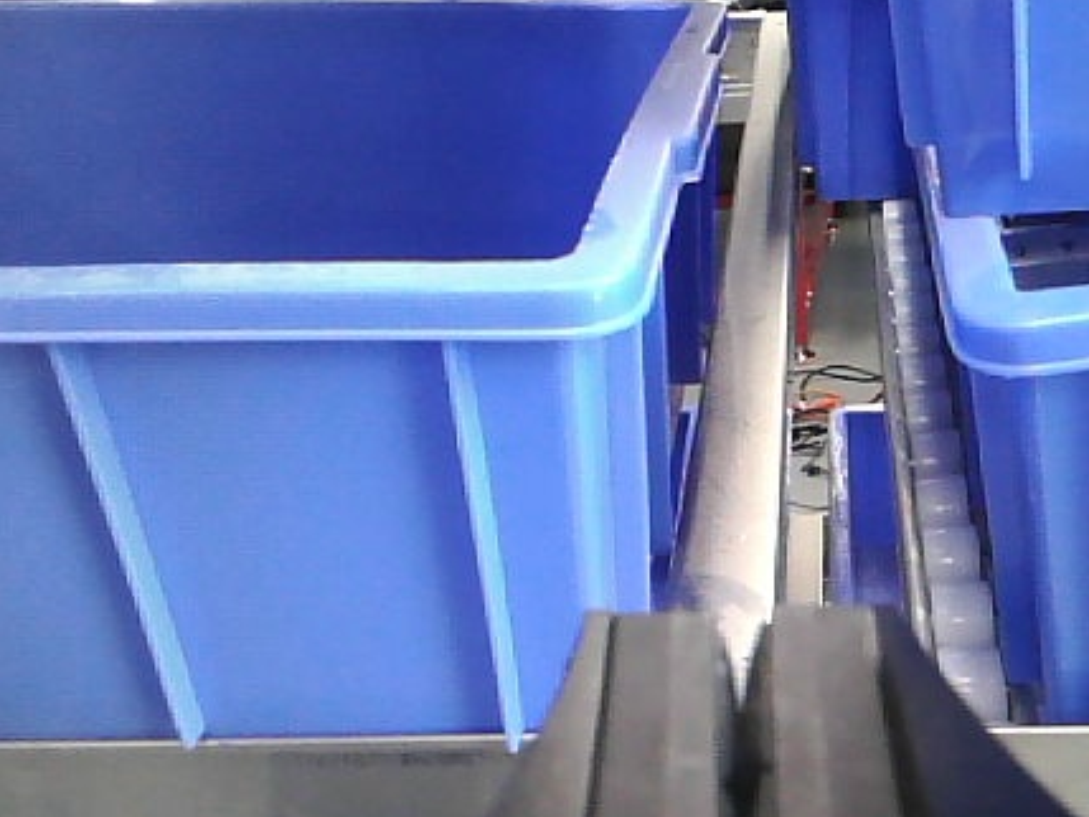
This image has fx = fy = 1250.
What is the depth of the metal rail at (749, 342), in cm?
58.5
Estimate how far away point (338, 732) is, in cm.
36.7
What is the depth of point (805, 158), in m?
0.818
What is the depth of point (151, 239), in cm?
66.7
